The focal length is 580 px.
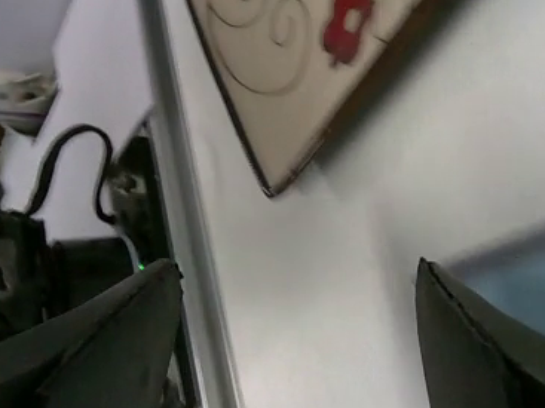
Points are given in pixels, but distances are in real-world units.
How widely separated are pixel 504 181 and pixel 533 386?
122mm

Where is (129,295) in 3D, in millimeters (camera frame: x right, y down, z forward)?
(-28, 18, 116)

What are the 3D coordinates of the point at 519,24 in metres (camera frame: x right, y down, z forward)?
(0.077, -0.056, 0.174)

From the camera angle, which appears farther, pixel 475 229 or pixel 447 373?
pixel 475 229

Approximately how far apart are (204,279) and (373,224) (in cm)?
16.0

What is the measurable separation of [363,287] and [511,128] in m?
0.09

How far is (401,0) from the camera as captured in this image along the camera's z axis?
0.651 feet

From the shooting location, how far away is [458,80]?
7.68 inches

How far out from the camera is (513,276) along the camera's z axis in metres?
0.17

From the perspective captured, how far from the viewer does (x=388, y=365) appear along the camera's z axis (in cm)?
22.7

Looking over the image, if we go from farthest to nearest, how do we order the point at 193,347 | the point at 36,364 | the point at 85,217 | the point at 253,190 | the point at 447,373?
the point at 85,217, the point at 193,347, the point at 253,190, the point at 447,373, the point at 36,364

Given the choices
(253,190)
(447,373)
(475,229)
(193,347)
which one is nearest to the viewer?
(447,373)

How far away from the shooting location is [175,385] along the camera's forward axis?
15.28 inches

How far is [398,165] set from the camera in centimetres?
22.0

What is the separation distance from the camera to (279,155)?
262 millimetres

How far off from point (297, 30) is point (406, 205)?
9.7 centimetres

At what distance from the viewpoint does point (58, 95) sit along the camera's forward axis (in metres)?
0.64

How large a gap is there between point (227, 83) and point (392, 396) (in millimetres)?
172

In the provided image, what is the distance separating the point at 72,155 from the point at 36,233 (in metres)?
0.23

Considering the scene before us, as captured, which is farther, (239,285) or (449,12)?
(239,285)

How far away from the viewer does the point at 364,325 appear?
9.39 inches

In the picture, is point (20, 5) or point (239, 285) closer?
point (239, 285)

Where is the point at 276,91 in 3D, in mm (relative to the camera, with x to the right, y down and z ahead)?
(2, -52, 270)
